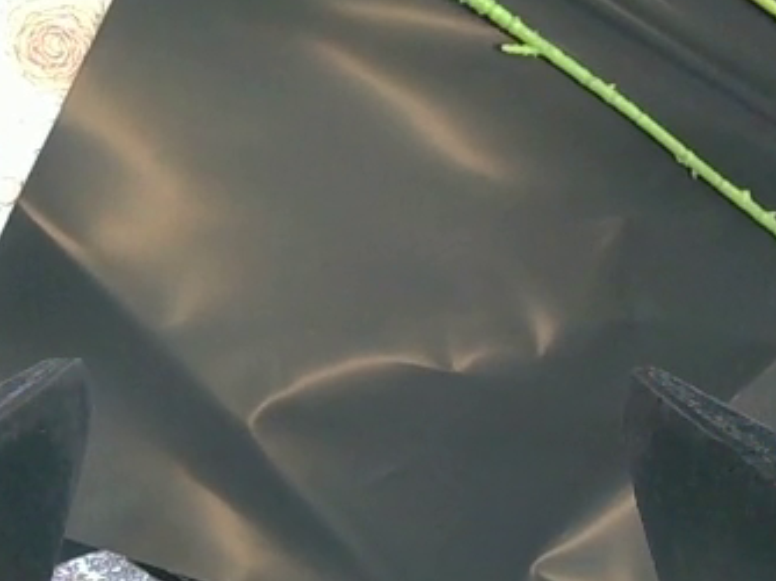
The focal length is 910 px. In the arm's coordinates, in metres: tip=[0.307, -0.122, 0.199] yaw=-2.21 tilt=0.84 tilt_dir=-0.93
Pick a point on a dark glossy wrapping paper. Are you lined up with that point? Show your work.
Dark glossy wrapping paper: at (361, 266)
Where the gripper would land if lowered vertically: (203, 287)
Offset right in the picture ~ 0.057 m
Offset up in the picture ~ 0.007 m
Picture right, in the arm's axes = (cos(yaw), sin(yaw)) = (cos(-2.21), sin(-2.21)) = (-0.597, -0.803)
Picture up, in the arm's axes = (-sin(yaw), cos(yaw)) = (0.803, -0.597)
Move = offset right * picture right + offset up * picture up = 0.057 * (-0.597, -0.803) + 0.007 * (0.803, -0.597) = (-0.028, -0.050) m
Target = tip + move = (0.307, -0.122) + (-0.028, -0.050) = (0.279, -0.172) m
Length of the move = sqrt((-0.028)**2 + (-0.050)**2) = 0.057 m
Lined up (within 0.02 m)? 0.057 >= 0.02, so no
